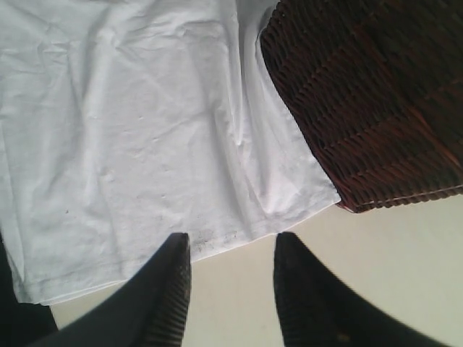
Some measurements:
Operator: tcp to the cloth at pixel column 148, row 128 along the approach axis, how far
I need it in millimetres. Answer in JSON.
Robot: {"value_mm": 335}
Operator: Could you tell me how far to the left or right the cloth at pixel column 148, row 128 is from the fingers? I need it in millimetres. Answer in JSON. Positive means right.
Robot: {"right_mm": -101}
